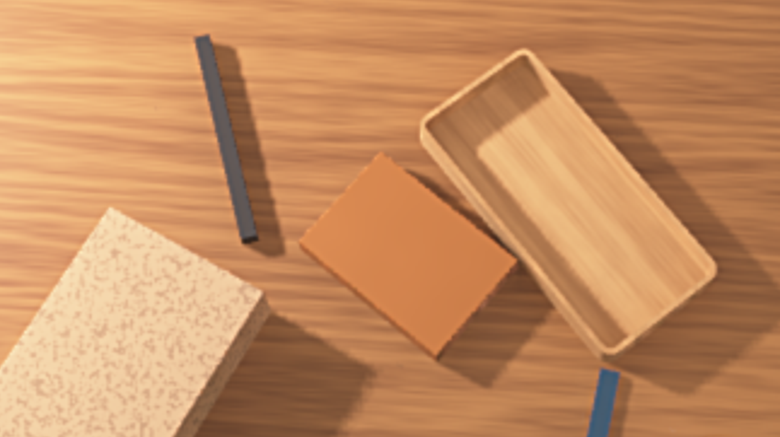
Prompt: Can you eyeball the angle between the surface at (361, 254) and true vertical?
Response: About 90 deg.

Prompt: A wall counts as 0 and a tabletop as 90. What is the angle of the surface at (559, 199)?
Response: About 90 deg.

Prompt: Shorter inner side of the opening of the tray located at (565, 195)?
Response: About 101 mm.

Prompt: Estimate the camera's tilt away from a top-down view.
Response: About 19 deg.

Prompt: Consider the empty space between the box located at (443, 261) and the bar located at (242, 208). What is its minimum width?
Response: About 33 mm.

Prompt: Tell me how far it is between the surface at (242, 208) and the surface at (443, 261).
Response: About 159 mm.

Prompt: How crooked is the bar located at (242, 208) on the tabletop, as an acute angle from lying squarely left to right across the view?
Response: About 75 deg.

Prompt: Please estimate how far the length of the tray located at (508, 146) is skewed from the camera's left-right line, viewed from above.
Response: About 53 deg.

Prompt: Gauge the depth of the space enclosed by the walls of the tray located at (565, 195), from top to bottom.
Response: About 23 mm.

